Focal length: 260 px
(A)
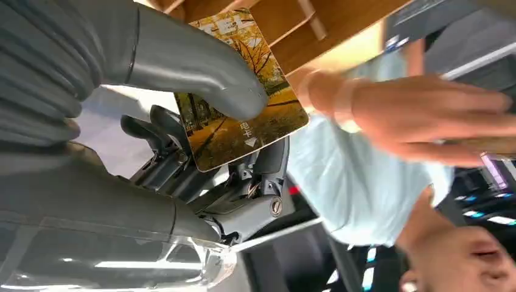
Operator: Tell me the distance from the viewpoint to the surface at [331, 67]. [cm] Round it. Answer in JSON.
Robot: {"answer_cm": 57}
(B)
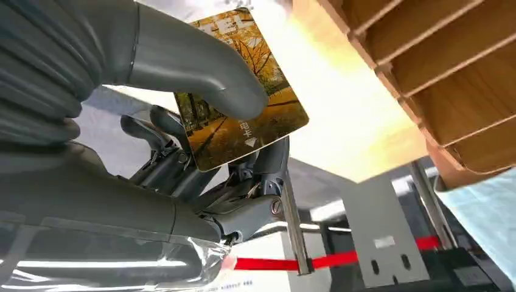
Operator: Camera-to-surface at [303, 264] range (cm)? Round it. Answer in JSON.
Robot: {"answer_cm": 127}
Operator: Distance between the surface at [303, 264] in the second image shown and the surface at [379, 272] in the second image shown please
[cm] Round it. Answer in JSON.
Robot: {"answer_cm": 46}
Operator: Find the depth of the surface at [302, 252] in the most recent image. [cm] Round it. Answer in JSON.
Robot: {"answer_cm": 130}
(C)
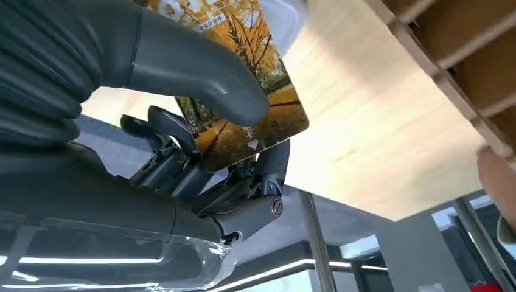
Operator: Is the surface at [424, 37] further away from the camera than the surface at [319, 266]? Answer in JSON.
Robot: {"answer": false}
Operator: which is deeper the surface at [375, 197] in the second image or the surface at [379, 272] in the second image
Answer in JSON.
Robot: {"answer": "surface at [375, 197] in the second image"}
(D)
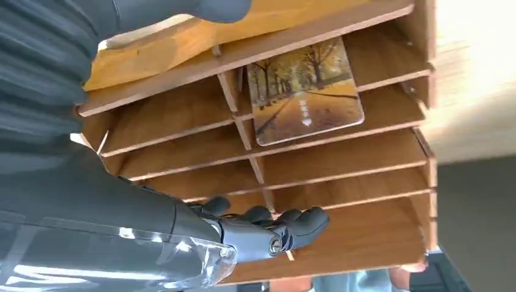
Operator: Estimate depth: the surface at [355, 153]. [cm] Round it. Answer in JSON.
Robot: {"answer_cm": 16}
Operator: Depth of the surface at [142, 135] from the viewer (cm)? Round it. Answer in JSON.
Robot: {"answer_cm": 17}
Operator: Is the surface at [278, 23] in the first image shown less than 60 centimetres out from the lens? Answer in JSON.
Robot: {"answer": true}
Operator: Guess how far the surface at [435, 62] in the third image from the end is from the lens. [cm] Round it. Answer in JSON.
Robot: {"answer_cm": 14}
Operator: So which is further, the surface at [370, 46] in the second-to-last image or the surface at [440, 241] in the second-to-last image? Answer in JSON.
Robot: {"answer": "surface at [440, 241] in the second-to-last image"}
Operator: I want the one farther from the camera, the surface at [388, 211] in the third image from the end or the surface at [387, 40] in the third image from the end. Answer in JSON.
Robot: {"answer": "surface at [388, 211] in the third image from the end"}
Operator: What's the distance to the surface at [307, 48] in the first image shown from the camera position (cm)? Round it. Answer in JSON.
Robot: {"answer_cm": 26}
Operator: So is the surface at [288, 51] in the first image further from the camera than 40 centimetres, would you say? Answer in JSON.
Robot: {"answer": false}
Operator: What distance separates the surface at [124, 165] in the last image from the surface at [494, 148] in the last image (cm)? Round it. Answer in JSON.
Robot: {"answer_cm": 39}
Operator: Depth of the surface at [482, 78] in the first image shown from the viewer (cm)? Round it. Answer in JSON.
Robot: {"answer_cm": 314}
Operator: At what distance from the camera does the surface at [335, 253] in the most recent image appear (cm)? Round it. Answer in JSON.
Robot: {"answer_cm": 20}
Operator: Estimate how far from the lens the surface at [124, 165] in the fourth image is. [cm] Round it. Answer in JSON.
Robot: {"answer_cm": 19}
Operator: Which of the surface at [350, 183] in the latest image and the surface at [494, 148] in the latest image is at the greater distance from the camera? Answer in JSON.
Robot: {"answer": "surface at [494, 148] in the latest image"}
